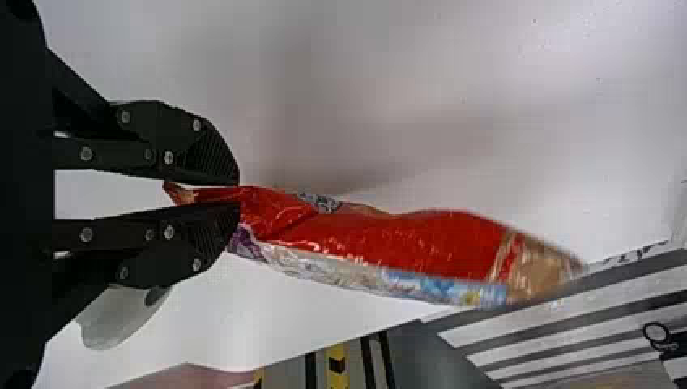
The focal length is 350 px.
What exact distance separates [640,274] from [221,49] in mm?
3143

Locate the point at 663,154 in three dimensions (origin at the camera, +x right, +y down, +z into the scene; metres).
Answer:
(0.300, -0.037, 0.333)

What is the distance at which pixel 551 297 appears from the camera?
2.614 meters

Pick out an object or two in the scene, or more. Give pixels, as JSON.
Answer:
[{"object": "red bag", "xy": [389, 243]}]

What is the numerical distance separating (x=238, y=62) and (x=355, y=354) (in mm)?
2506

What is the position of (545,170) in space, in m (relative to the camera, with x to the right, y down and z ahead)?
(0.196, -0.022, 0.350)

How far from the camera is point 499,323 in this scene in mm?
2922

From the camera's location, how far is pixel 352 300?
502mm

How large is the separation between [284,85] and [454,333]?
10.316 feet

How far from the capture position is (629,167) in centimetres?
34.4

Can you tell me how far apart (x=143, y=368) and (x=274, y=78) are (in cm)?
63.3

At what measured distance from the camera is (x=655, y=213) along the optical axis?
40.5 cm

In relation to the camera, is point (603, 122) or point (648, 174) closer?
point (603, 122)

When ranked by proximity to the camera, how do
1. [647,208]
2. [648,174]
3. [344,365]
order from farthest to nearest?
1. [344,365]
2. [647,208]
3. [648,174]

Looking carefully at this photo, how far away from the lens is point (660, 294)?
2.780 meters

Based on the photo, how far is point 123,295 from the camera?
33.9cm

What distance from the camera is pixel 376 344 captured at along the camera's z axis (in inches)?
113.23

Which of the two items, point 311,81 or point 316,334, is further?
point 316,334
